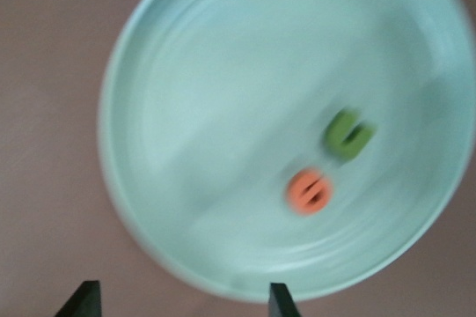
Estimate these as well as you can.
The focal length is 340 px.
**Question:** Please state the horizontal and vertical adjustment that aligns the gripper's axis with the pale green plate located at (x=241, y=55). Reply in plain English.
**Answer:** Shift 0.028 m right and 0.120 m up.

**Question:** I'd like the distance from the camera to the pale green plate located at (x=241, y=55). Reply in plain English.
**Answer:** I'd say 0.185 m.

